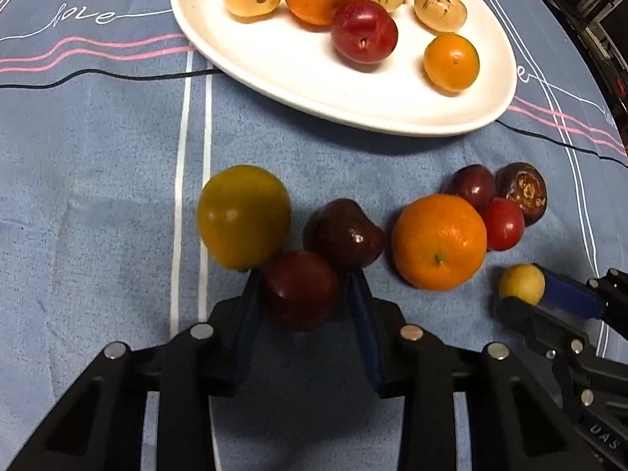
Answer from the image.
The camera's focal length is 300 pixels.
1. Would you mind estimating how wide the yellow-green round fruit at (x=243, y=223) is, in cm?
It's about 3.6 cm across.
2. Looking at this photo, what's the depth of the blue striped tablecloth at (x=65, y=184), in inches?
The depth is 4.7 in.
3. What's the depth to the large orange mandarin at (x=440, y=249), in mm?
It's 109 mm away.
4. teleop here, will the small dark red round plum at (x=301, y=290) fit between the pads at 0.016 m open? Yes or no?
no
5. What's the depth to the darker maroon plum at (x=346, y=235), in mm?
Looks like 118 mm.
